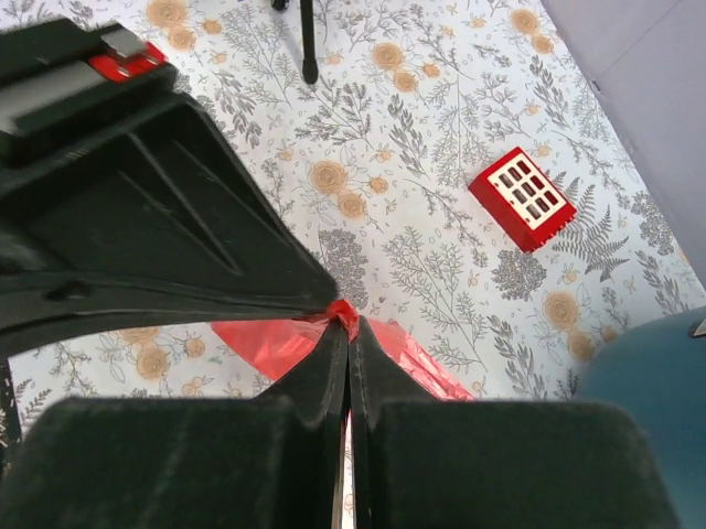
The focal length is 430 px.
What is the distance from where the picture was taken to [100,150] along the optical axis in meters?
0.11

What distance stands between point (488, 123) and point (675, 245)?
26.2 cm

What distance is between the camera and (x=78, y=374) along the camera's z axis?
0.39 meters

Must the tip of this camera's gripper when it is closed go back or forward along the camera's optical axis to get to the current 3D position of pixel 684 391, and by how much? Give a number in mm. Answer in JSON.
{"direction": "forward", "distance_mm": 139}

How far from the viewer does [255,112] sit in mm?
481

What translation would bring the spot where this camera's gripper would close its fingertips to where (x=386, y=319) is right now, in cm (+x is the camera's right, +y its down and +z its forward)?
(3.5, 3.1, 28.7)

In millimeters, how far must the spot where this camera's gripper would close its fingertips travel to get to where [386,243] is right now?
314

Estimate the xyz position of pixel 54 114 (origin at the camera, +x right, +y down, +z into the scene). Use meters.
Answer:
(-0.067, -0.035, 0.097)

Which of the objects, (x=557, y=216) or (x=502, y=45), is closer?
(x=557, y=216)

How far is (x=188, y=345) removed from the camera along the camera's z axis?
40.5 centimetres

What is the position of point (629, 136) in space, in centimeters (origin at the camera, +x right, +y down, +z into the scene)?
(34.4, -16.6, 53.4)

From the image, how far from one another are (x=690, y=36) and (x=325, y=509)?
58.3cm

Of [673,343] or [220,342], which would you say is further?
[220,342]

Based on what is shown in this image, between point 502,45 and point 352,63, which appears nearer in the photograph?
point 352,63

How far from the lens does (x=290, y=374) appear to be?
93 millimetres

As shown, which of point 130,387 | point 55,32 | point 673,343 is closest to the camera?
point 55,32

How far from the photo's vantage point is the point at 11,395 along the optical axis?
1.246 ft

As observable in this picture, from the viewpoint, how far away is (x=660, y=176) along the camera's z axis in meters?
0.52

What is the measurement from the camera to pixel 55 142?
0.330 feet

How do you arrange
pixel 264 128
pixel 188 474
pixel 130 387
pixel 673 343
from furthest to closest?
pixel 264 128
pixel 130 387
pixel 673 343
pixel 188 474

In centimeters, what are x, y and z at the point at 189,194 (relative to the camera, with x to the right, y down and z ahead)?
(-4.9, -2.2, 12.9)

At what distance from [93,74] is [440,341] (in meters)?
0.38

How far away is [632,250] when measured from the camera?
0.49 metres

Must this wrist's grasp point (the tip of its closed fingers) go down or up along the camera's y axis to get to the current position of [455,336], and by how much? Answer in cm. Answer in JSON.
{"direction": "down", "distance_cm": 4.9}

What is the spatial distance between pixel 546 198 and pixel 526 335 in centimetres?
14.7

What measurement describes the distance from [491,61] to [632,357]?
0.39 metres

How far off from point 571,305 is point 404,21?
15.77 inches
